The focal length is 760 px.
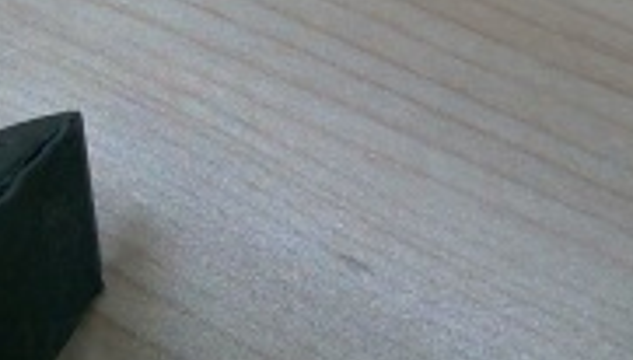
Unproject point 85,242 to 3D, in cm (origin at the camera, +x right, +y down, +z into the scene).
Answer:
(-2.5, 0.7, 8.6)

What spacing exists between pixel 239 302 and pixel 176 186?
0.059 feet

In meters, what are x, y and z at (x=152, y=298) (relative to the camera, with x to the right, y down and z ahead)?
(-0.020, 0.015, 0.100)

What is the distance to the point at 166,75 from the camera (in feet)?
0.364

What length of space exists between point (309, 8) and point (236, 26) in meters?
0.011

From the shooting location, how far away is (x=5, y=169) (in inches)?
2.78

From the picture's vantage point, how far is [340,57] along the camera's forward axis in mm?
110

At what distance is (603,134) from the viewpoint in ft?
0.334

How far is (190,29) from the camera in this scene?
0.113 m

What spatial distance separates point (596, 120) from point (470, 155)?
1.9cm

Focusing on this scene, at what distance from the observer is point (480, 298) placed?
3.76 inches

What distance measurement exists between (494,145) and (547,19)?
22mm

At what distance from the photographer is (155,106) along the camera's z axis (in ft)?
0.359

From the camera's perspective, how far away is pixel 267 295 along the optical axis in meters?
0.098

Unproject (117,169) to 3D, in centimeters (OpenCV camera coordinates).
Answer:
(-2.7, -0.2, 10.6)

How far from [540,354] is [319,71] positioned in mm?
48

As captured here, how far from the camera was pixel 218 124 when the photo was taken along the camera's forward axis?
107mm
